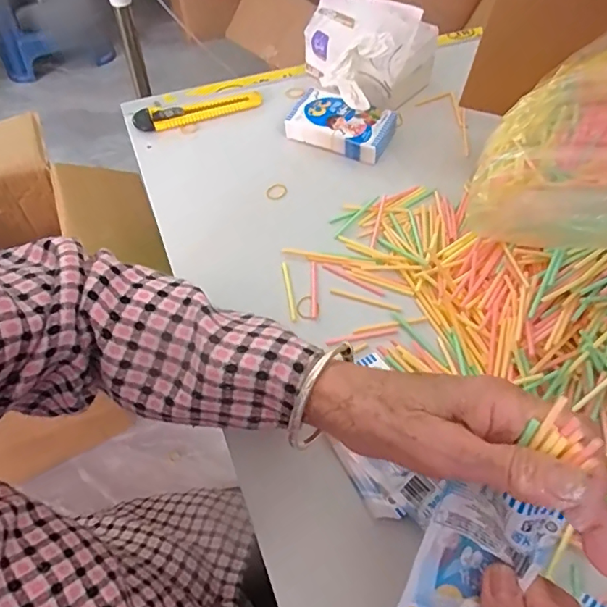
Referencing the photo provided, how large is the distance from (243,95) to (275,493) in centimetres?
45.8

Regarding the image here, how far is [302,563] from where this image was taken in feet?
1.08

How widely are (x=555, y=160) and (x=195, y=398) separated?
0.37m

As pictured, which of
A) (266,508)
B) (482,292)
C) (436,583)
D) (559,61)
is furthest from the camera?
(559,61)

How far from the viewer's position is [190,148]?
0.57m

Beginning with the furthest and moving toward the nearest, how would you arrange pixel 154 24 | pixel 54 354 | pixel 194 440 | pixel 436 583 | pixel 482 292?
pixel 154 24 → pixel 194 440 → pixel 482 292 → pixel 54 354 → pixel 436 583

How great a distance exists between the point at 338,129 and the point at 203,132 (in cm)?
15.6

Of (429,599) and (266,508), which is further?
(266,508)

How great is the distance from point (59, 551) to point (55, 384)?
9.9 cm

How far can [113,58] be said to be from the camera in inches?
69.55

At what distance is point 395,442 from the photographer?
233 mm

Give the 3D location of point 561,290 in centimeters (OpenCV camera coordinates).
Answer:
(19.9, -1.0, 39.4)

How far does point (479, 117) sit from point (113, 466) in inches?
35.19

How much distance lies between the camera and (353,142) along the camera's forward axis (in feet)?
1.76

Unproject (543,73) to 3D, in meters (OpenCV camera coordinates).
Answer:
(0.227, -0.218, 0.484)

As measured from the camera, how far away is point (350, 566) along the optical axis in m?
0.33

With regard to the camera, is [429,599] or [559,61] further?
[559,61]

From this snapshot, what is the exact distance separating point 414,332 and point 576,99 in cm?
25.4

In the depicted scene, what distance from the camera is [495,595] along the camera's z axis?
24.2 cm

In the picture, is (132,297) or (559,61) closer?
(132,297)

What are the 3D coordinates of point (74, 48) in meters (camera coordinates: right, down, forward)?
(-0.761, -0.846, 1.697)

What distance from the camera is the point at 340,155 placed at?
54.4cm

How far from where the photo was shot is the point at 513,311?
401mm
